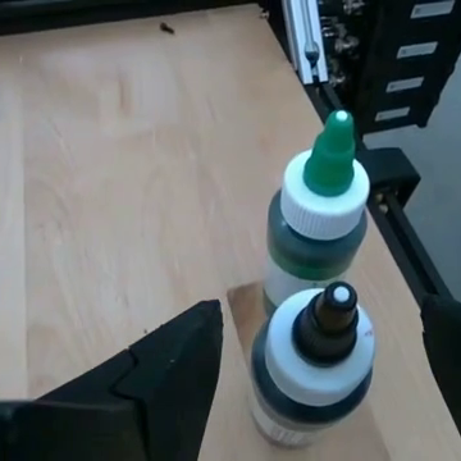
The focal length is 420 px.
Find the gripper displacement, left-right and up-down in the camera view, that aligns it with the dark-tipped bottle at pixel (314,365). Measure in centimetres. 0.1 to the left; 1.5 down
